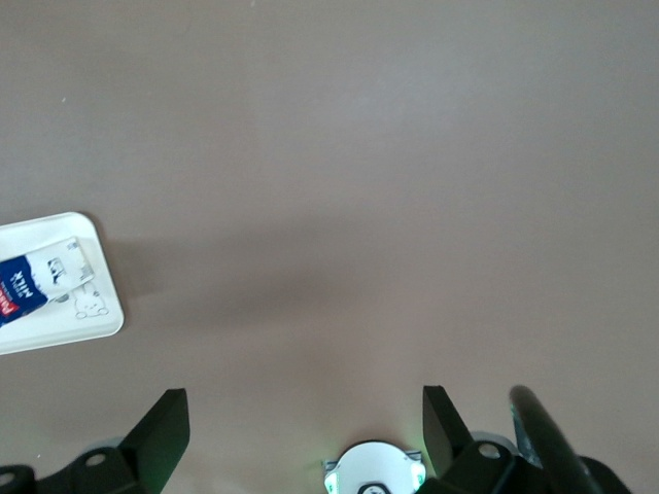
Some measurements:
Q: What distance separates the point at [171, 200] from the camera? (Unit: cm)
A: 64.2 cm from the camera.
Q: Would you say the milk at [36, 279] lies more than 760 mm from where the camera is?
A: No
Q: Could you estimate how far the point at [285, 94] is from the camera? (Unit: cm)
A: 59.9 cm or so.
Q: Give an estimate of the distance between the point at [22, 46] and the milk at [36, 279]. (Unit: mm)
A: They're about 350 mm apart.
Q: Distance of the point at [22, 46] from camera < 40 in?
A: Yes
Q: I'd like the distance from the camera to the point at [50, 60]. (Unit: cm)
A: Maybe 59.7 cm.
